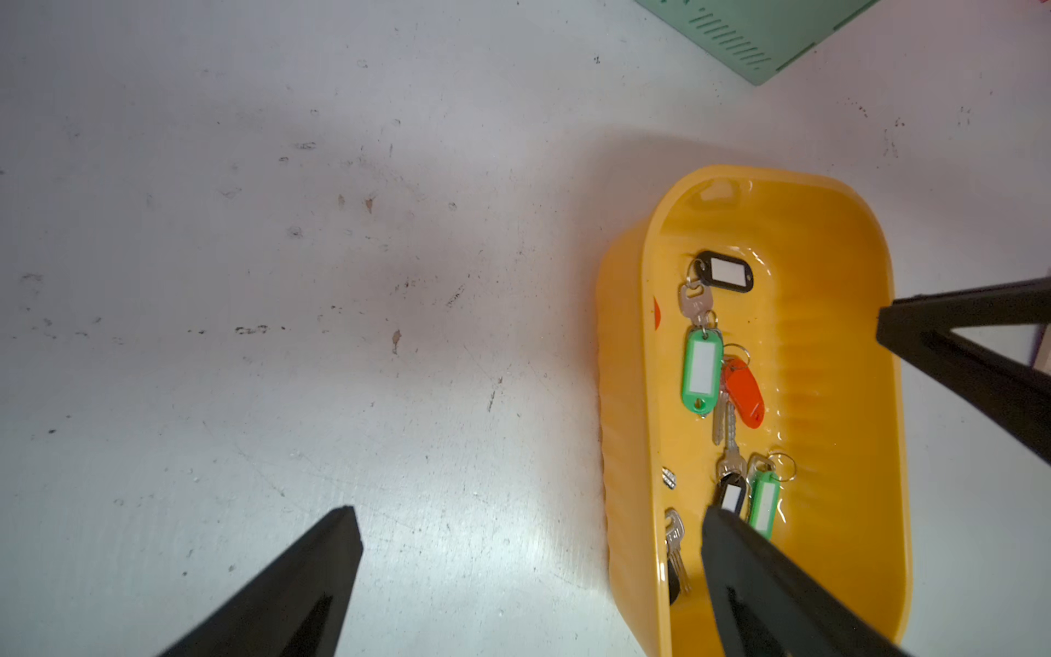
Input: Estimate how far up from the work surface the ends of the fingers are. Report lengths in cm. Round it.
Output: 10 cm
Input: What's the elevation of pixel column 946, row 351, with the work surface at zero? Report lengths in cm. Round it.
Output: 10 cm
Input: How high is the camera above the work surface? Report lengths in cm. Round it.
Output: 19 cm
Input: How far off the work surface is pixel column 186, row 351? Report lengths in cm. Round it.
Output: 0 cm
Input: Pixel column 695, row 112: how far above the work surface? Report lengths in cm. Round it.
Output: 0 cm
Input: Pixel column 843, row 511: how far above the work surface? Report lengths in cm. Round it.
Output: 4 cm
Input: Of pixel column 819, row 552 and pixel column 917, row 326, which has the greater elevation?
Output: Pixel column 917, row 326
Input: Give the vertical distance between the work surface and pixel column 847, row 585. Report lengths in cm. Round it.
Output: 4 cm
